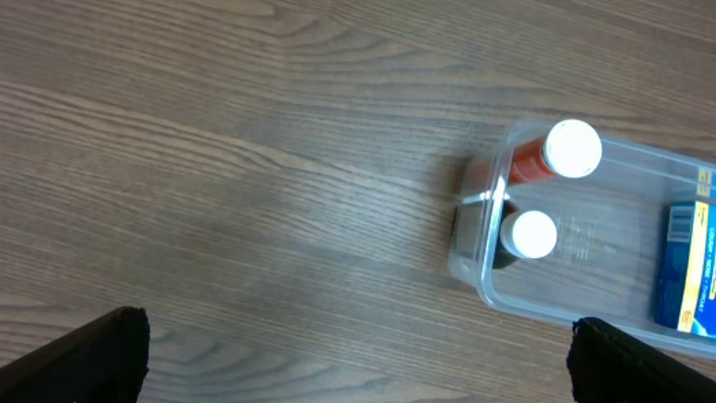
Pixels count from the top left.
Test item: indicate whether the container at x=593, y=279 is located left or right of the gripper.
Right

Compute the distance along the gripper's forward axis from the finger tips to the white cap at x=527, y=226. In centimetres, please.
16.4 centimetres

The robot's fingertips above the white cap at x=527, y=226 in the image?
No

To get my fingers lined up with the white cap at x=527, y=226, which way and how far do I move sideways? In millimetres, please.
Right by 106 millimetres

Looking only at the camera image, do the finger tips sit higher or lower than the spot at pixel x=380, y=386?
Higher

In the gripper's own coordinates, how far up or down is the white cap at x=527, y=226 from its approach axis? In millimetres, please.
Down by 77 millimetres

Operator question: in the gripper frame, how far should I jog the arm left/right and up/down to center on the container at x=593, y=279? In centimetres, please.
Right by 21.5 centimetres, down by 18.7 centimetres

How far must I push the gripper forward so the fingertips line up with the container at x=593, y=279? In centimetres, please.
24.8 centimetres

